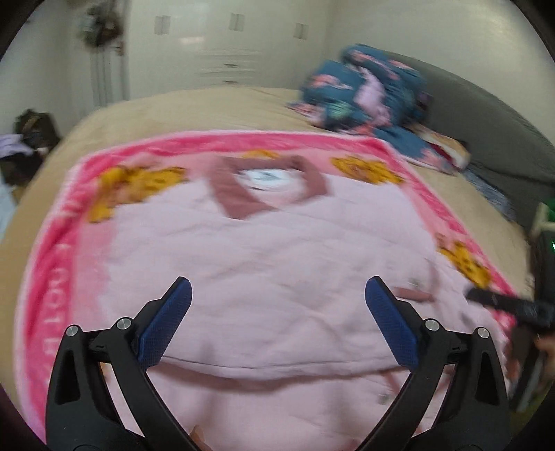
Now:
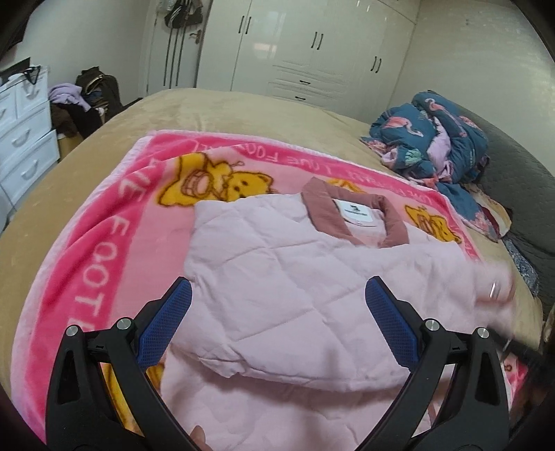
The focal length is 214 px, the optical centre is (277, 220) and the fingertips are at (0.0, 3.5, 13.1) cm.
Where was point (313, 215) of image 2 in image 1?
[217, 192]
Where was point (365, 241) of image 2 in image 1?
[277, 204]
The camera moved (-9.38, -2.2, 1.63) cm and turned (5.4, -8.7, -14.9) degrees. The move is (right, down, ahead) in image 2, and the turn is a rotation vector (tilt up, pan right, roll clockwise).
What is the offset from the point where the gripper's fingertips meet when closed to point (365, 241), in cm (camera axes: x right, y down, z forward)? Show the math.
Same point in image 1: (277, 204)
Lens distortion: too large to triangulate
Estimated depth ~ 34.5 cm
Right of the camera ~ 15.2 cm
Down from the camera ~ 3.6 cm
From the fingertips = (right, down, depth) - fingertips = (15.2, 3.6, 34.5) - (0.0, 3.5, 13.1) = (15.2, 0.1, 21.4) cm
If I closed now, would that point be between the fingertips? no
